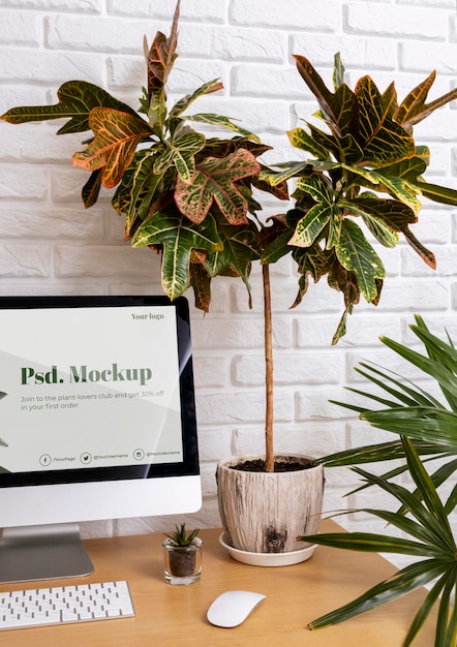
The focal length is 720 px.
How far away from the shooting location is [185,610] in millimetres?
1080

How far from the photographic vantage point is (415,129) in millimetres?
1672

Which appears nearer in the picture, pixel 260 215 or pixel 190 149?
pixel 190 149

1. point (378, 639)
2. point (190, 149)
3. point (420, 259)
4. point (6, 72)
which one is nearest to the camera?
point (378, 639)

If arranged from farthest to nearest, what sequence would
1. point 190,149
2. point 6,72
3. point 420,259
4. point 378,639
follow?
point 420,259 > point 6,72 > point 190,149 > point 378,639

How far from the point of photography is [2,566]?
1224mm

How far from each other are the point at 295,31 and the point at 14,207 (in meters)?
0.73

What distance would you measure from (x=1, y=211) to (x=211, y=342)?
508 mm

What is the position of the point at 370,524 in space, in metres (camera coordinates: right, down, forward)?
(0.33, 0.46, 1.67)

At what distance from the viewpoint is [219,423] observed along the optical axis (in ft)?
5.14

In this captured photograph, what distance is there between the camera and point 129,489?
1.28m

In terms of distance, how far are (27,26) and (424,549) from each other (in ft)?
4.00

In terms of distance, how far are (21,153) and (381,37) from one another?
854mm

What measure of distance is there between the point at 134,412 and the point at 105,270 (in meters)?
0.34

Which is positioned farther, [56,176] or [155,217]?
[56,176]

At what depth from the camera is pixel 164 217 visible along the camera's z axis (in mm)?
1183

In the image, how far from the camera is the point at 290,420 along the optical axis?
1.61 metres

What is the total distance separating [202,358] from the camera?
1.55m

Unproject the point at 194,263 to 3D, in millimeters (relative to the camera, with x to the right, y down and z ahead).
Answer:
(-57, -102, 1215)

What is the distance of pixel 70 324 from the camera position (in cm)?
132

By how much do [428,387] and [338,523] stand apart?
1.26 ft

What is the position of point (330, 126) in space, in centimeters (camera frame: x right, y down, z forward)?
(17, -32, 119)

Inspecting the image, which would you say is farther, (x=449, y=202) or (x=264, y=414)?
(x=264, y=414)
